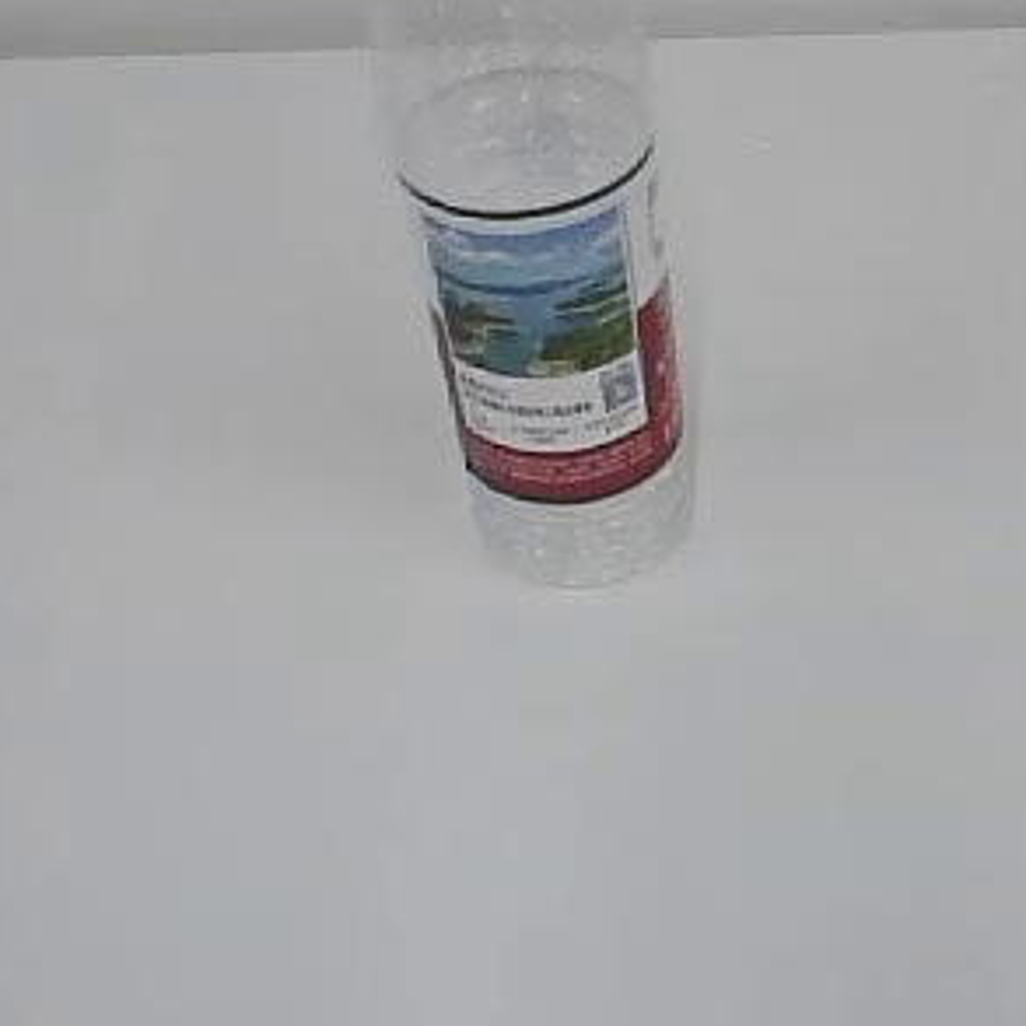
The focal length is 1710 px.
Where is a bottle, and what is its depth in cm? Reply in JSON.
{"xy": [513, 92], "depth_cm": 38.5}
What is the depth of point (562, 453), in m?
0.452
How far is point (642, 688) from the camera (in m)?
0.472
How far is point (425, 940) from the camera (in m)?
0.422
